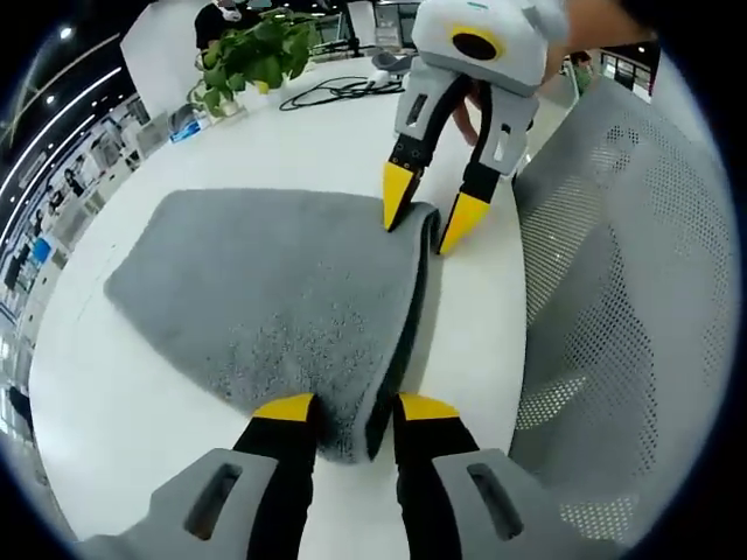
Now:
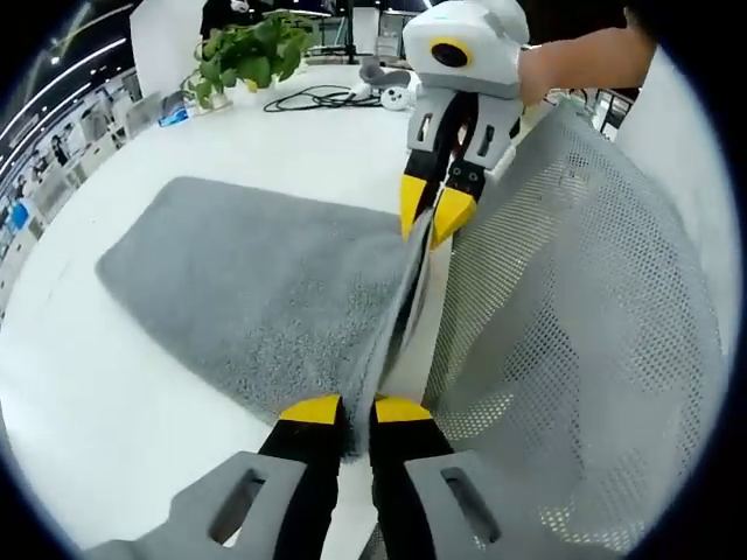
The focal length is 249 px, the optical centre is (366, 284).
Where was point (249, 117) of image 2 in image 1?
[264, 118]
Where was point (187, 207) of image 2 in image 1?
[208, 219]
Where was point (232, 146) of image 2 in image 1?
[252, 149]
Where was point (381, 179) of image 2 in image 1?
hidden
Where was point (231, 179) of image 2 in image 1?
[255, 182]
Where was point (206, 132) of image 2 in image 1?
[221, 140]
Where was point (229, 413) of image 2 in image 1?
hidden
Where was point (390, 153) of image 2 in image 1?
hidden
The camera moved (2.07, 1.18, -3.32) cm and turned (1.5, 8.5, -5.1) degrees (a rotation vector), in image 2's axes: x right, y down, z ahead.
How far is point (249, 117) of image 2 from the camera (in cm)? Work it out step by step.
In image 1: (264, 118)
Lens distortion: too large to triangulate
Depth: about 44.5 cm
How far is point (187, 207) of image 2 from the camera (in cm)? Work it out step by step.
In image 1: (208, 219)
Lens distortion: too large to triangulate
Depth: about 22.5 cm
